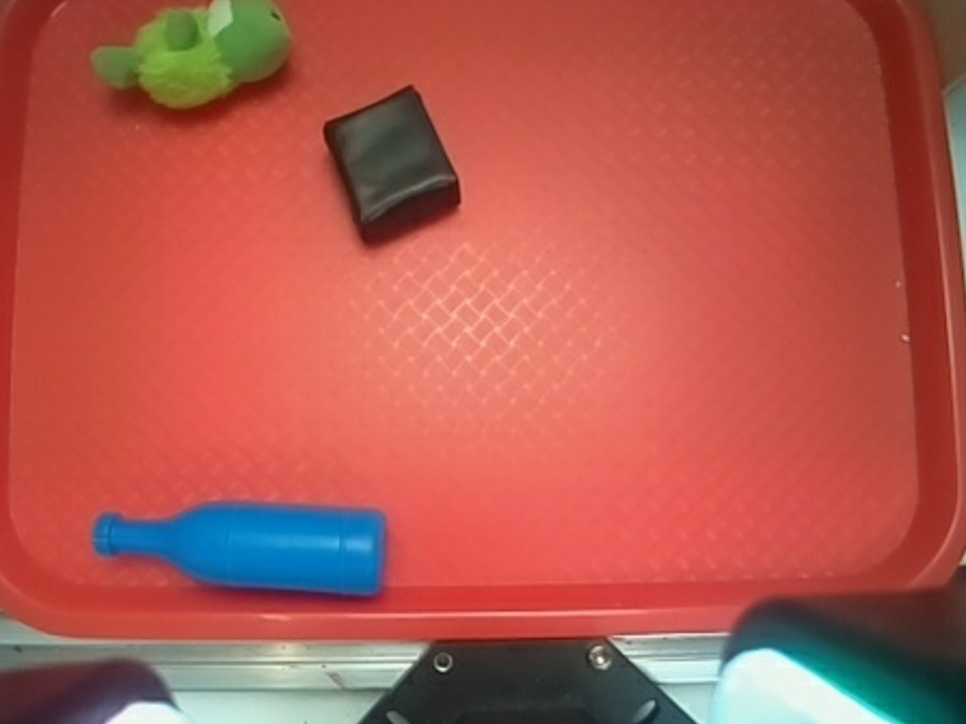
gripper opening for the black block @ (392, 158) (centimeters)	4.4
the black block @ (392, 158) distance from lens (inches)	11.4
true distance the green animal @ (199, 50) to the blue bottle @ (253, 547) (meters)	0.208
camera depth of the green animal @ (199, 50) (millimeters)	289
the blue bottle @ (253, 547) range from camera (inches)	10.8
